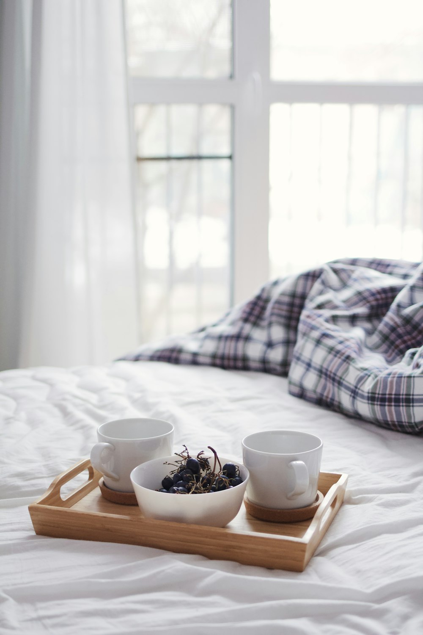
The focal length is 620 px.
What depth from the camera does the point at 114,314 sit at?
7.41 ft

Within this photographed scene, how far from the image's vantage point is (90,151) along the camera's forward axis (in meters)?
2.16

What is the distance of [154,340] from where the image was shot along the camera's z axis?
252 cm

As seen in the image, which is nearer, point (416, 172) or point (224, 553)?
point (224, 553)

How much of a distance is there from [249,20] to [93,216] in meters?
0.91

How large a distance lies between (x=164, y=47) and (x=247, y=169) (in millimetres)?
536

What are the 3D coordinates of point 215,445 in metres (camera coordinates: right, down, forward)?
(0.01, 0.21, 1.00)

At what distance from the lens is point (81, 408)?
120 cm

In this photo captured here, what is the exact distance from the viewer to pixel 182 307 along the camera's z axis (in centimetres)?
250

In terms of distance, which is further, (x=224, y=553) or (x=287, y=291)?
(x=287, y=291)

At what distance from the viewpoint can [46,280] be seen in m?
2.17

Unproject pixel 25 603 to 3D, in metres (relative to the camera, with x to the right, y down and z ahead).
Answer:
(-0.17, 0.27, 0.58)

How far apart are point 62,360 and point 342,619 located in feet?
5.88

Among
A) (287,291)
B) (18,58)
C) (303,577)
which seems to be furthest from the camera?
(18,58)

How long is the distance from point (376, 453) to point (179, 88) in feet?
5.60

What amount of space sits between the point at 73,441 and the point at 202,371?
0.55 meters

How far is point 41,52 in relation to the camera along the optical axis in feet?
6.78

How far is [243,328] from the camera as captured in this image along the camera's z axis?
5.25 ft

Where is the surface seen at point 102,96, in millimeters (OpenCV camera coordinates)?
(-376, -761, 2139)

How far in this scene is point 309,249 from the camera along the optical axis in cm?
249

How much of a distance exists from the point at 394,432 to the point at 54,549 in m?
0.64

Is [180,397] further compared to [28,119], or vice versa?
[28,119]

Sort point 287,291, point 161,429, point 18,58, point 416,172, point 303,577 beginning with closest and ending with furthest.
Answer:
point 303,577
point 161,429
point 287,291
point 18,58
point 416,172
